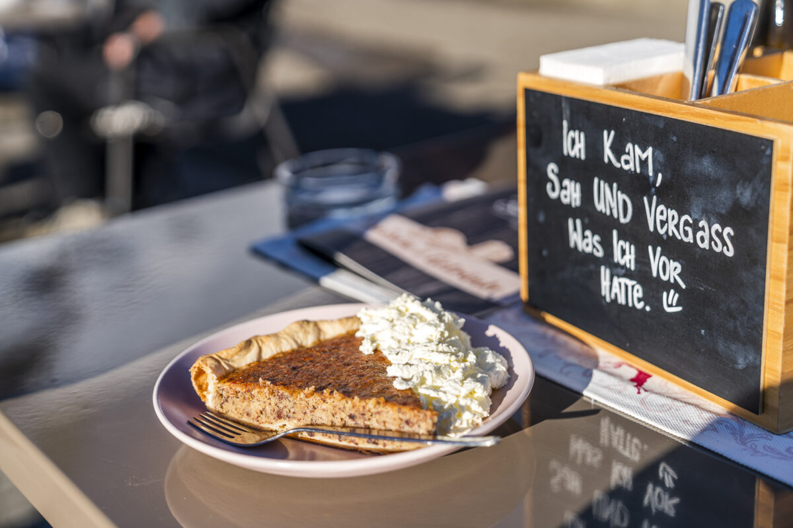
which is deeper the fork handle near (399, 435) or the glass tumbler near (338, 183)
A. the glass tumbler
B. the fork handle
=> A
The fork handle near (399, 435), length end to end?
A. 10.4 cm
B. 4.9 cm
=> A
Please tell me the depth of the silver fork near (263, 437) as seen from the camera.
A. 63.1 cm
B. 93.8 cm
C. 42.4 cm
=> A
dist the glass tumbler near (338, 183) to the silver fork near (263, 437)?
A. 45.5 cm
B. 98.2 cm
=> A
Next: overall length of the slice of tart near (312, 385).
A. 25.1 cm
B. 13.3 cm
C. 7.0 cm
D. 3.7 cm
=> B
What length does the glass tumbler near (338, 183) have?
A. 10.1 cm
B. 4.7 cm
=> A
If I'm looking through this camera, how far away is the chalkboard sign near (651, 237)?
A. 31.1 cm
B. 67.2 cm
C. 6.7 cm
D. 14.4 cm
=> B
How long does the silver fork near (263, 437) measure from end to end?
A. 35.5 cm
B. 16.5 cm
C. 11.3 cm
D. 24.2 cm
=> B
